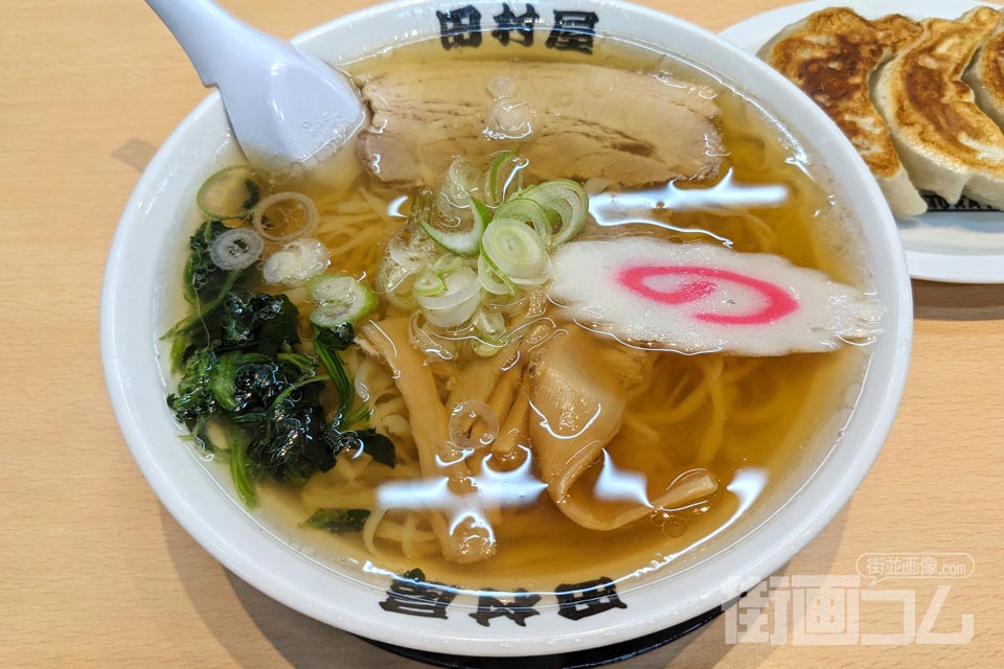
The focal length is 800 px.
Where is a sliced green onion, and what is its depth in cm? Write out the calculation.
Pixel: (452, 232)
Opposite edges: (411, 207), (479, 241)
Size in pixels = √((479 − 411)² + (241 − 207)²) = 76 px
Physical size ≈ 2.0 cm
Distance from the camera = focal length × physical size / size in pixels = 800 × 2.0 / 76 = 21.1 cm
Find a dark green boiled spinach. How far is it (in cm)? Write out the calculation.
Pixel: (263, 383)
Opposite edges: (189, 245), (355, 529)
Size in pixels = √((355 − 189)² + (529 − 245)²) = 329 px
Physical size ≈ 7.9 cm
Distance from the camera = focal length × physical size / size in pixels = 800 × 7.9 / 329 = 19.2 cm
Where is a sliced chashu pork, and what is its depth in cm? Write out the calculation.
Pixel: (543, 117)
Opposite edges: (373, 114), (719, 133)
Size in pixels = √((719 − 373)² + (133 − 114)²) = 347 px
Physical size ≈ 10.3 cm
Distance from the camera = focal length × physical size / size in pixels = 800 × 10.3 / 347 = 23.7 cm
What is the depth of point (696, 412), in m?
0.21
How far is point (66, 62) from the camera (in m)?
0.29
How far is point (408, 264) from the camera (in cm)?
21.4
